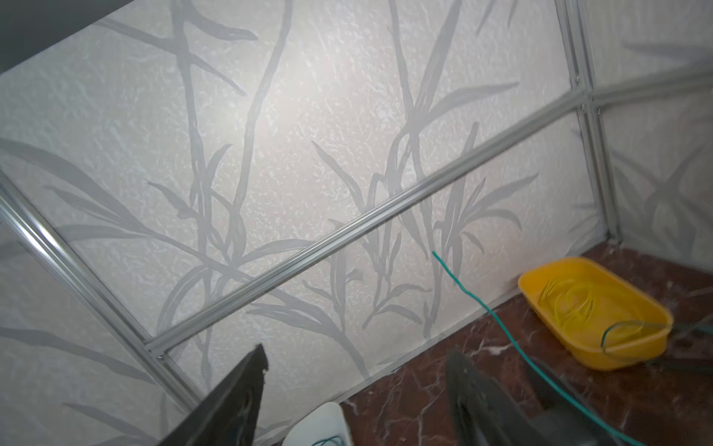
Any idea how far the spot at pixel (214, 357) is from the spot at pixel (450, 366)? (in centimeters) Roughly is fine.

73 cm

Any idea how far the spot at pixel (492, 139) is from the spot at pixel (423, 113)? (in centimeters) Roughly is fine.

18 cm

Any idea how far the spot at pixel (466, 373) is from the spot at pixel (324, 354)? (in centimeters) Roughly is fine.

69 cm

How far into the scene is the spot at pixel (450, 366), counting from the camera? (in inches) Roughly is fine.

4 in

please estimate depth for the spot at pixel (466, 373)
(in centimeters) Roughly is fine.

8 cm

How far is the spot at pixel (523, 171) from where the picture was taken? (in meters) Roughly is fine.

0.67 m

